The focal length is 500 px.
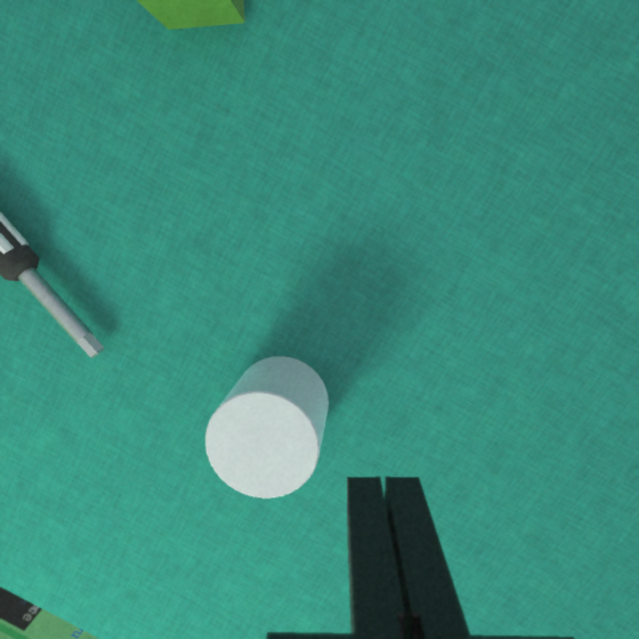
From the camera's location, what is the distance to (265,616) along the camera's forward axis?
0.914ft

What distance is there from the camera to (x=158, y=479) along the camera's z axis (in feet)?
0.874

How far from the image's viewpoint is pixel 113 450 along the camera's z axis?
26.5 centimetres

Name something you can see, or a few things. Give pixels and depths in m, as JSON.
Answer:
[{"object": "screwdriver", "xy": [25, 271], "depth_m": 0.234}, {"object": "cylinder", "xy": [269, 428], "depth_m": 0.200}]

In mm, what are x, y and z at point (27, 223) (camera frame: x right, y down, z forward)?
(-143, -47, 243)

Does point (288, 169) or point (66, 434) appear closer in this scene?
point (288, 169)

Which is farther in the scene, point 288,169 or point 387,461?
point 387,461

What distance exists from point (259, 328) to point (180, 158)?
87mm

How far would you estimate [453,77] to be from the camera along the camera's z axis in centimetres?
21.2

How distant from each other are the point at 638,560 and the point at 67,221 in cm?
33.0

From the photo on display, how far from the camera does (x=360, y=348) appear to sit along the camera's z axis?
0.241m

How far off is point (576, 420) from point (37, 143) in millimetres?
289

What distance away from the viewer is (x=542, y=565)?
0.840ft

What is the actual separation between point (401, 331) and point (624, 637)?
203 mm

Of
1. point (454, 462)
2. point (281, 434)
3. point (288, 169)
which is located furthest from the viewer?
point (454, 462)

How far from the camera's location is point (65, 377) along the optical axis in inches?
10.18

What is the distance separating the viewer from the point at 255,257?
0.236m

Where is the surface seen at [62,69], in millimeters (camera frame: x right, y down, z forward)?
(-117, -114, 226)
